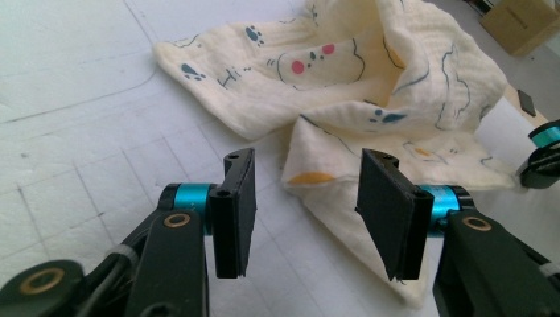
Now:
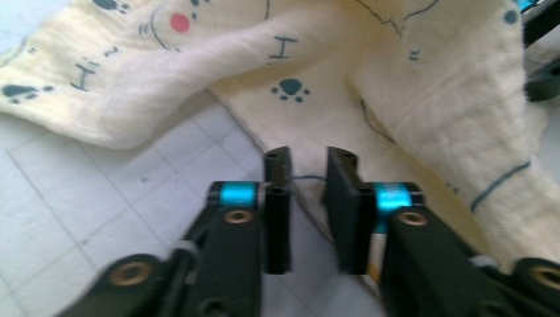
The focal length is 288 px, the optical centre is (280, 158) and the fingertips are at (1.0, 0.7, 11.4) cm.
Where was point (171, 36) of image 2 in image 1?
[288, 73]
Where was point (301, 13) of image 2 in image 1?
[378, 83]
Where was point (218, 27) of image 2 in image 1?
[322, 77]
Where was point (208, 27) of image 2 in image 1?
[315, 75]
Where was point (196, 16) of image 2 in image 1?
[310, 66]
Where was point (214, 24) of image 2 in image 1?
[320, 74]
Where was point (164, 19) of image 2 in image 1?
[288, 61]
